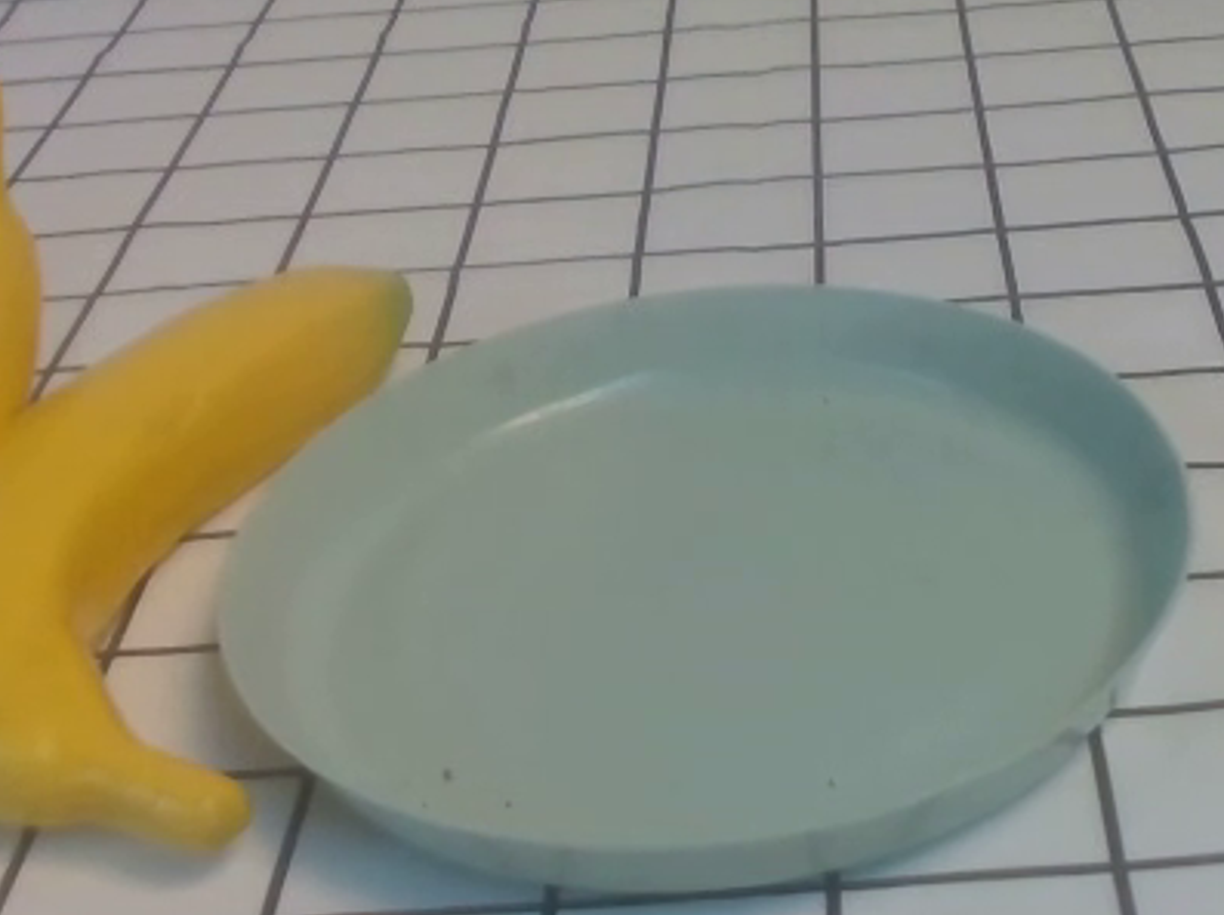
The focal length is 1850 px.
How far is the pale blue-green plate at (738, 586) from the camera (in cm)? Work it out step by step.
Actual size ~ 17.9 cm
Edge pixels: (226, 589), (1173, 589)
Apparent size = 1173 - 226 = 947 px
Depth = focal length * actual size / apparent size = 1850 * 17.9 / 947 = 35.0 cm
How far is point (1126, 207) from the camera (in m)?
0.499
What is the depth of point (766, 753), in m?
0.334
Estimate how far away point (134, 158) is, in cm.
53.3
